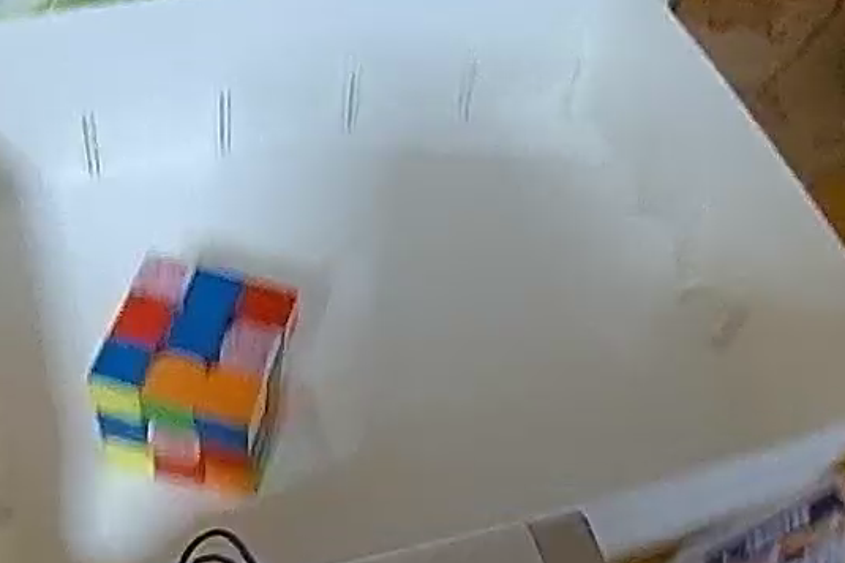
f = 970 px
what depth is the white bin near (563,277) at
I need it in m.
It's about 0.403 metres away.
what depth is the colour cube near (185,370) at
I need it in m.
It's about 0.300 metres away.
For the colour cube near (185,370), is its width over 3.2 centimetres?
Yes
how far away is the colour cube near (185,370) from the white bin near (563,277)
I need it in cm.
About 18.2 centimetres apart.
